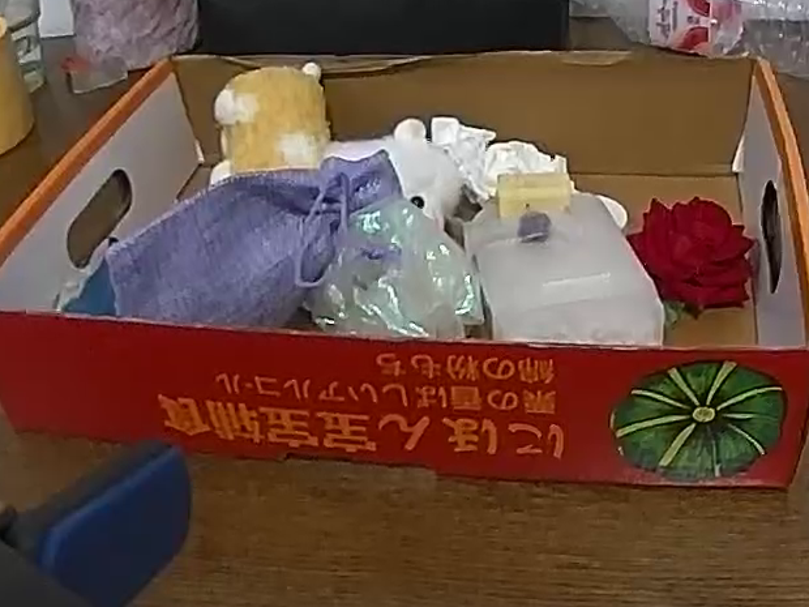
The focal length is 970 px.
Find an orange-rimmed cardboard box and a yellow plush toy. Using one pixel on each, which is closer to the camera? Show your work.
Orange-rimmed cardboard box: at (713, 402), depth ≈ 31.0 cm
Yellow plush toy: at (270, 114), depth ≈ 45.9 cm
Depths: 31.0 < 45.9
Answer: orange-rimmed cardboard box
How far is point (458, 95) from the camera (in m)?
0.51
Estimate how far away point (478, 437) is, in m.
0.33
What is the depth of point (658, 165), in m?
0.52
